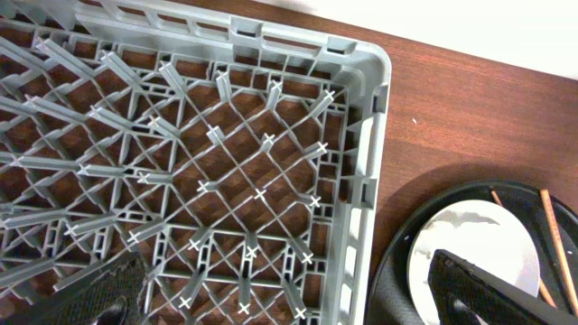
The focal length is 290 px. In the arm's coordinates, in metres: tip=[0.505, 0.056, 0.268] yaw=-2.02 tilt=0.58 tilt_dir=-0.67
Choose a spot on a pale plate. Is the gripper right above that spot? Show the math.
Pale plate: at (474, 228)
Spot straight below the gripper: (257, 213)
Offset right in the image ≈ 0.291 m
Offset up in the image ≈ -0.021 m
Image right, in the arm's axes = (cos(yaw), sin(yaw)) = (cos(-2.02), sin(-2.02)) = (-0.434, -0.901)
Image up, in the arm's axes = (-sin(yaw), cos(yaw)) = (0.901, -0.434)
Move = offset right × image right + offset up × image up = 0.291 × (-0.434, -0.901) + (-0.021) × (0.901, -0.434) = (-0.145, -0.253) m
New position = tip + move = (0.505, 0.056) + (-0.145, -0.253) = (0.360, -0.197) m
Length of the move = √((-0.145)² + (-0.253)²) = 0.292 m
Lined up (within 0.02 m)? 0.292 ≥ 0.02, so no
